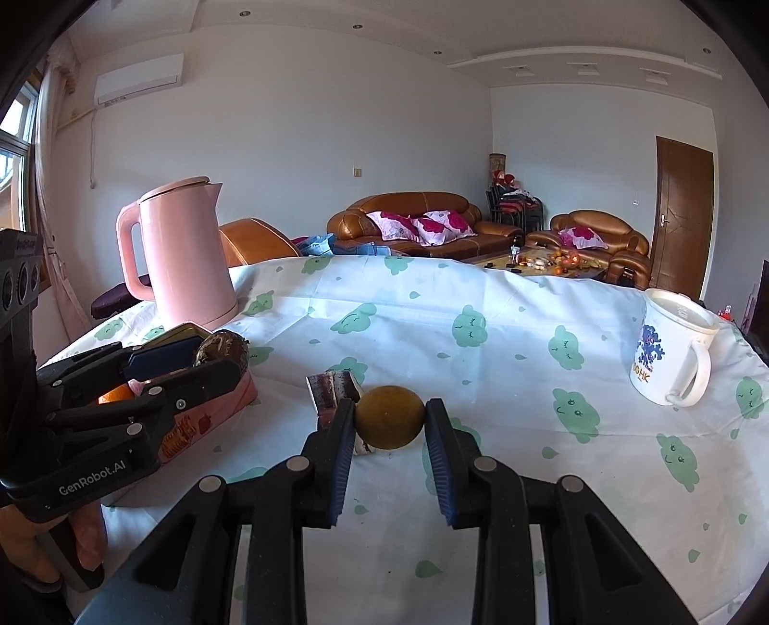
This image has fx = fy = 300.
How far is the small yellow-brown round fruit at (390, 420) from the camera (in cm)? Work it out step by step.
True size: about 2.5 cm
Endpoints: (390, 385), (390, 449)
Size in the image = 449 - 385 = 64 px
Depth = focal length * true size / size in the image = 300 * 2.5 / 64 = 11.7 cm
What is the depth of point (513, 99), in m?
3.132
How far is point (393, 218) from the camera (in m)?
2.460
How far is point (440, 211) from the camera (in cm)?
307.1
